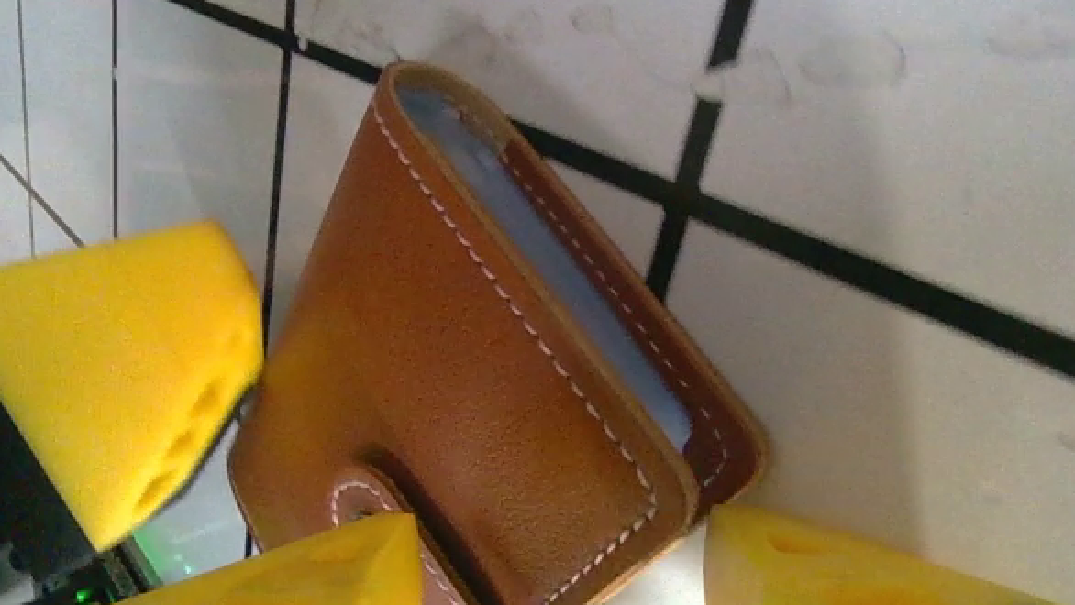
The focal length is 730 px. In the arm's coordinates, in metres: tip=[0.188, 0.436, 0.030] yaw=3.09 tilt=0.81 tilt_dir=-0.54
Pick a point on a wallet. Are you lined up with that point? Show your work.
Wallet: at (479, 374)
Spot straight below the gripper: (558, 548)
Gap right in the picture: about -0.008 m
Gap up in the picture: about 0.023 m
Picture right, in the arm's axes = (cos(yaw), sin(yaw)) = (cos(3.09), sin(3.09)) = (-0.999, 0.052)
Picture up, in the arm's axes = (-sin(yaw), cos(yaw)) = (-0.052, -0.999)
Move = gap right * picture right + gap up * picture up = -0.008 * (-0.999, 0.052) + 0.023 * (-0.052, -0.999) = (0.007, -0.023) m
New position = tip + move = (0.188, 0.436) + (0.007, -0.023) = (0.195, 0.413) m
Distance to move = sqrt(0.007^2 + (-0.023)^2) = 0.024 m
Lined up (within 0.02 m)? 0.024 >= 0.02, so no
